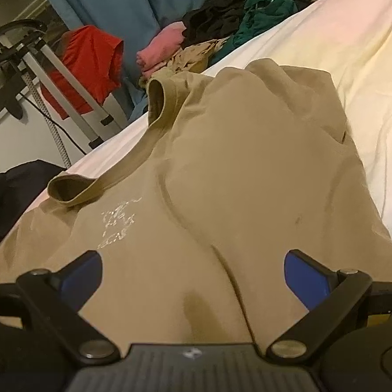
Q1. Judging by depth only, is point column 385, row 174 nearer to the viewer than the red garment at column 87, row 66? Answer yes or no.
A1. yes

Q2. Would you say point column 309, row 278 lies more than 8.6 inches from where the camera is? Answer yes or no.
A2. no

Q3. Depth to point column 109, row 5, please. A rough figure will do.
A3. 41 inches

